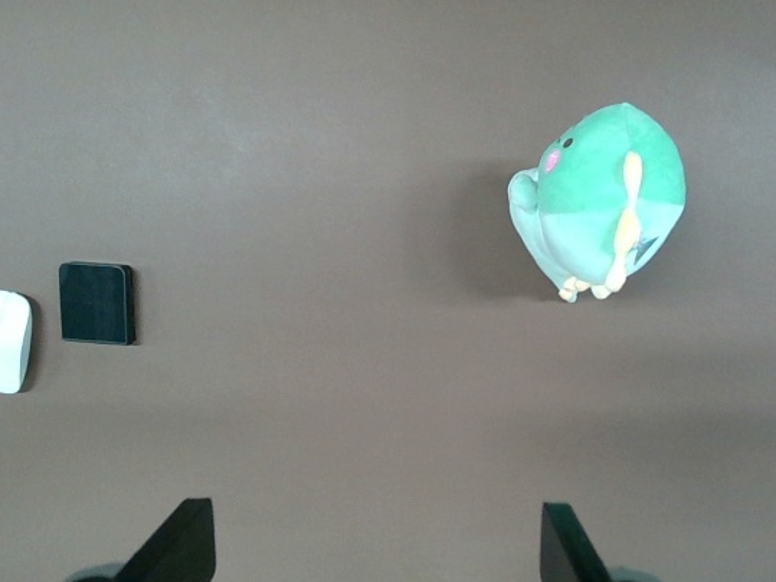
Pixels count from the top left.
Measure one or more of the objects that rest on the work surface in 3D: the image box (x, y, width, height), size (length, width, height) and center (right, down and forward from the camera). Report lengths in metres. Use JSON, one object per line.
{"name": "teal plush toy", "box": [508, 104, 177, 199], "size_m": [0.116, 0.115, 0.182], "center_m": [0.164, -0.068, 0.456]}

